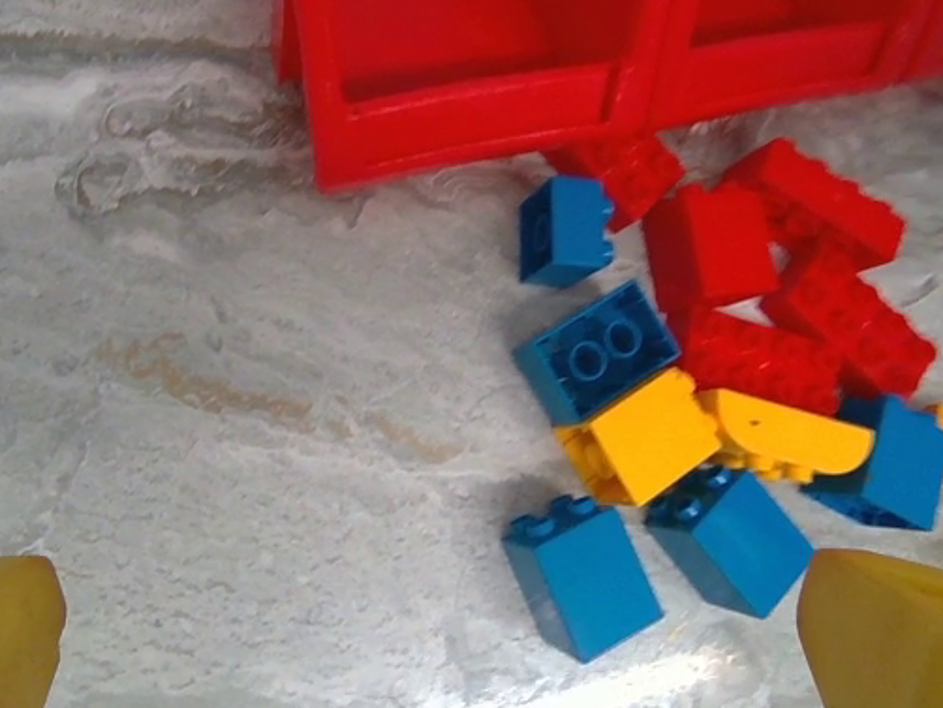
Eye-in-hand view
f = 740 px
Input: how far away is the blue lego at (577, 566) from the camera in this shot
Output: About 22.9 cm.
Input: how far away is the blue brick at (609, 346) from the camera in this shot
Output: About 25.5 cm.
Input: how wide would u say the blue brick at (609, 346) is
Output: About 3.2 cm.
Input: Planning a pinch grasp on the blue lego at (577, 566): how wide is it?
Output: About 3.9 cm.
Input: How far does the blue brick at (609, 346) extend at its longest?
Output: About 5.2 cm.
